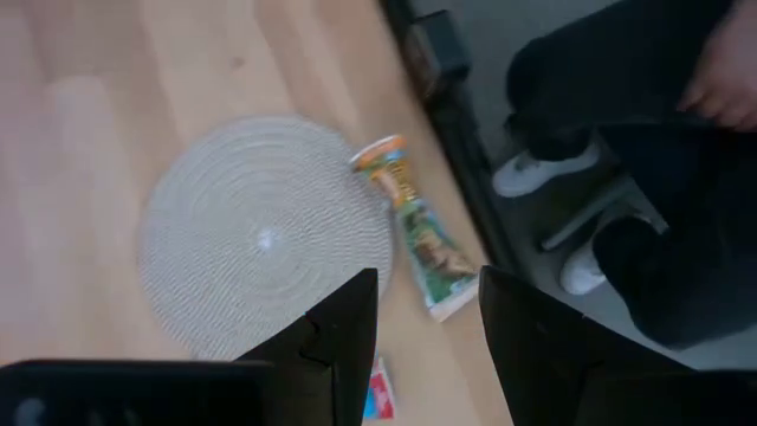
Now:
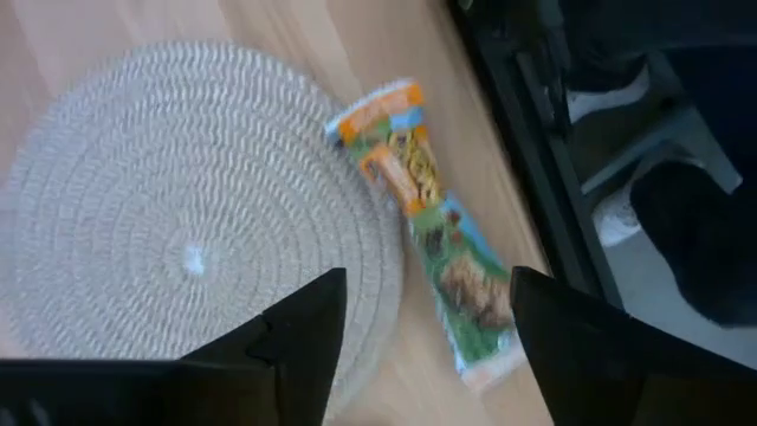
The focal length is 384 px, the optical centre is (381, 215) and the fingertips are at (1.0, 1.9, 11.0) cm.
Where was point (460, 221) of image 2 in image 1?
[425, 212]
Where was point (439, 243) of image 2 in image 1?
[413, 222]
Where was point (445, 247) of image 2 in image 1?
[417, 225]
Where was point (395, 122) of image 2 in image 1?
[389, 156]
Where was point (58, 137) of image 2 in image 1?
[186, 169]
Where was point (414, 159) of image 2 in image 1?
[400, 175]
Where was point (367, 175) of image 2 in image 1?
[373, 185]
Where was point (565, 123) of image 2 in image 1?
[487, 161]
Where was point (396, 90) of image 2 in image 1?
[389, 140]
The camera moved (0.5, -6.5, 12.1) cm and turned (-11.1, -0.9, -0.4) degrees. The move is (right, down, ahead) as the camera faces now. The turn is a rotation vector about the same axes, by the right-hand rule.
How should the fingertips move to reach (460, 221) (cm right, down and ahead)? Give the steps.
In image 1: (425, 212)
Lens distortion: small
With the camera's turn undone = (425, 212) rotated by (11.1, 0.9, 0.4) degrees = (432, 137)
Shift in y = 137 − 221 = -84 px
Pixels from centre = 137 − 215 = -78 px
Depth = (focal length × move down − pixels from centre × move ahead) ÷ shift = (384 × (-6.5) − (-78) × 12.1) ÷ (-84) = (-2496 − (-943.8)) ÷ (-84) = -1552.2 ÷ (-84) = 18.5 cm
Right of the camera = (x − centre x) × depth ÷ focal length = (460 − 381) × 18.5 ÷ 384 = 3.8 cm
Down from the camera = (y − centre y) × depth ÷ focal length = (221 − 215) × 18.5 ÷ 384 = 0.3 cm
From the fingertips = (right, down, depth) − fingertips = (3.8, 0.3, 18.5) − (1.0, 1.9, 11.0) = (2.8, -1.6, 7.5) cm
Is that point where the fingertips would close? no
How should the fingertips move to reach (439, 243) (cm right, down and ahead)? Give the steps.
In image 1: (413, 222)
Lens distortion: small
With the camera's turn undone = (413, 222) rotated by (11.1, 0.9, 0.4) degrees = (420, 147)
Shift in y = 147 − 243 = -96 px
Pixels from centre = 147 − 215 = -68 px
Depth = (focal length × move down − pixels from centre × move ahead) ÷ shift = (384 × (-6.5) − (-68) × 12.1) ÷ (-96) = (-2496 − (-822.8)) ÷ (-96) = -1673.2 ÷ (-96) = 17.4 cm
Right of the camera = (x − centre x) × depth ÷ focal length = (439 − 381) × 17.4 ÷ 384 = 2.6 cm
Down from the camera = (y − centre y) × depth ÷ focal length = (243 − 215) × 17.4 ÷ 384 = 1.3 cm
From the fingertips = (right, down, depth) − fingertips = (2.6, 1.3, 17.4) − (1.0, 1.9, 11.0) = (1.6, -0.6, 6.4) cm
Is that point where the fingertips would close? no
